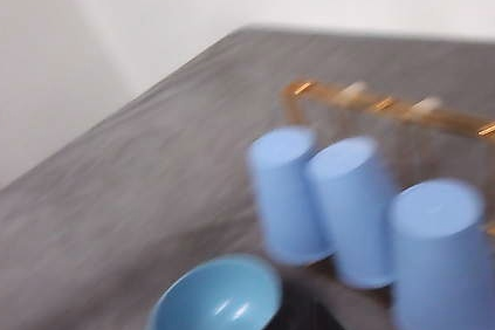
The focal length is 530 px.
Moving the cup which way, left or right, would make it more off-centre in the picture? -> Right
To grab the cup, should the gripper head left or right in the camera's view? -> Right
